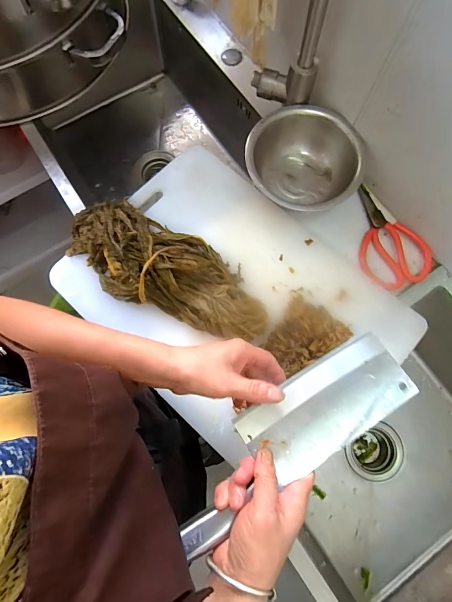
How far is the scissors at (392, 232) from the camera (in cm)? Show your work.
Edges: (360, 197), (434, 263)
Actual size across the line of sight ~ 15.9 cm
Size in pixels = sqrt((434 - 360)**2 + (263 - 197)**2) = 99 px
Focal length ~ 330 px
Distance from the camera = focal length * actual size / size in pixels = 330 * 15.9 / 99 = 53.0 cm
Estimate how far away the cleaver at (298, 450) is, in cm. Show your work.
Edges: (180, 531), (400, 364)
Actual size across the line of sight ~ 27.1 cm
Size in pixels = sqrt((400 - 180)**2 + (531 - 364)**2) = 276 px
Distance from the camera = focal length * actual size / size in pixels = 330 * 27.1 / 276 = 32.4 cm
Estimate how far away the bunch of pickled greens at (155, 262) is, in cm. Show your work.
Edges: (73, 225), (266, 322)
Actual size across the line of sight ~ 31.6 cm
Size in pixels = sqrt((266 - 73)**2 + (322 - 225)**2) = 216 px
Distance from the camera = focal length * actual size / size in pixels = 330 * 31.6 / 216 = 48.3 cm
